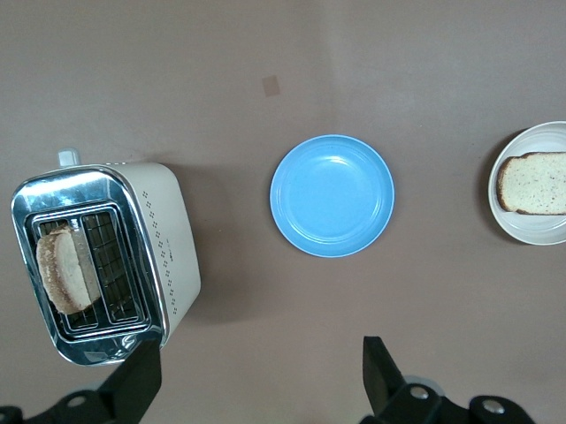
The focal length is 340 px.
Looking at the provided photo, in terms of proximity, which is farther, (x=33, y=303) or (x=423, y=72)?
(x=33, y=303)

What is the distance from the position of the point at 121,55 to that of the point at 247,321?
0.490 m

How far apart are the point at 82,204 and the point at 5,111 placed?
0.317 metres

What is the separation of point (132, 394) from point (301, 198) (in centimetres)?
46.0

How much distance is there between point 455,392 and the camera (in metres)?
0.636

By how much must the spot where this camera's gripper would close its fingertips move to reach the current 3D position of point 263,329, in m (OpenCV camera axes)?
(-0.029, 0.143, 0.454)

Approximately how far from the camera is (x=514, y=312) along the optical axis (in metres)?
0.607

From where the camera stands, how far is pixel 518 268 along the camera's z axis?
0.593 meters

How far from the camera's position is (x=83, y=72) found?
0.544 m

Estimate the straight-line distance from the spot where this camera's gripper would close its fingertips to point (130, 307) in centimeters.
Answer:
33.3

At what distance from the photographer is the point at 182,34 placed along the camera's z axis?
533mm

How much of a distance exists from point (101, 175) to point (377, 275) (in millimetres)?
451

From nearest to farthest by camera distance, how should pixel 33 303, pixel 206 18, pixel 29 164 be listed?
pixel 206 18
pixel 29 164
pixel 33 303

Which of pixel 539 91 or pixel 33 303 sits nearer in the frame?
pixel 539 91

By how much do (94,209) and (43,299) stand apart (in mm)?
133

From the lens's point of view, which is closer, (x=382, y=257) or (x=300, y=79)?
(x=300, y=79)

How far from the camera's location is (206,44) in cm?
53.5

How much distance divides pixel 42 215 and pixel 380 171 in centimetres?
47.0

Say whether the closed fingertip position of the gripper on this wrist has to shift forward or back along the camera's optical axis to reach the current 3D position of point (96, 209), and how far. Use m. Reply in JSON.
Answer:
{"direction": "forward", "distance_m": 0.232}

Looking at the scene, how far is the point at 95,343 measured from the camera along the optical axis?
1.406 ft

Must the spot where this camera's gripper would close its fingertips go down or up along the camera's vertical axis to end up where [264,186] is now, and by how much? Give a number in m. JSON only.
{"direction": "up", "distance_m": 0.111}

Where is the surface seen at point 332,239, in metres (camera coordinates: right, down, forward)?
(0.079, 0.040, 0.577)

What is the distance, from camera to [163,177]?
504 millimetres

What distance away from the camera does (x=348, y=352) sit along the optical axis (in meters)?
0.624

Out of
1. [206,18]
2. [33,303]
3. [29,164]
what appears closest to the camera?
[206,18]

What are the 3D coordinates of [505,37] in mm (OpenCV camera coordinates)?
(343, -278, 530)

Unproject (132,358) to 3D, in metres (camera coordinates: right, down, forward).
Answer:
(-0.059, 0.055, 0.130)
